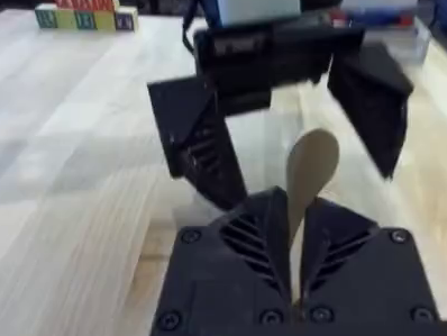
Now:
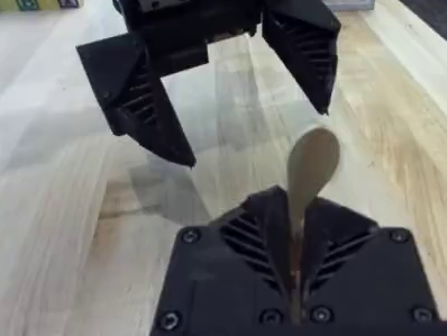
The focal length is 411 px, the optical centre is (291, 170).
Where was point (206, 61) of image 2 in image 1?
[267, 104]
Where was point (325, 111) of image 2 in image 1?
[389, 175]
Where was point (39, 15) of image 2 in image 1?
[95, 34]
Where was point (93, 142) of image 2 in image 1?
[140, 173]
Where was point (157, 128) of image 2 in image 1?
[219, 177]
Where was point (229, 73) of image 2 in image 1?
[278, 115]
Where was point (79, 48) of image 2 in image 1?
[150, 87]
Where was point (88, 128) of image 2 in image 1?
[135, 158]
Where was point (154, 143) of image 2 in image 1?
[212, 191]
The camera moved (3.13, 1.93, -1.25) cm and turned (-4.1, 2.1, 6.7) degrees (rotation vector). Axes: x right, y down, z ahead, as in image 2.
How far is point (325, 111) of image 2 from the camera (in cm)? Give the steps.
Match in image 1: (389, 175)
Lens distortion: small
With the camera's turn undone = (389, 175) rotated by (4.1, -2.1, -6.7) degrees = (372, 135)
Shift in x = 372 - 325 = 47 px
Pixels from centre = 372 - 291 = 81 px
Depth = (focal length * move right - pixels from centre * move ahead) / shift = (411 * 3.13 - 81 * (-1.25)) / 47 = (1286.43 - (-101.25)) / 47 = 1387.68 / 47 = 29.5 cm
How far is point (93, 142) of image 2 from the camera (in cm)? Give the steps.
Match in image 1: (140, 173)
Lens distortion: small
With the camera's turn undone = (140, 173) rotated by (4.1, -2.1, -6.7) degrees = (122, 162)
Shift in x = 122 - 93 = 29 px
Pixels from centre = 122 - 291 = -169 px
Depth = (focal length * move right - pixels from centre * move ahead) / shift = (411 * 3.13 - (-169) * (-1.25)) / 29 = (1286.43 - 211.25) / 29 = 1075.18 / 29 = 37.1 cm
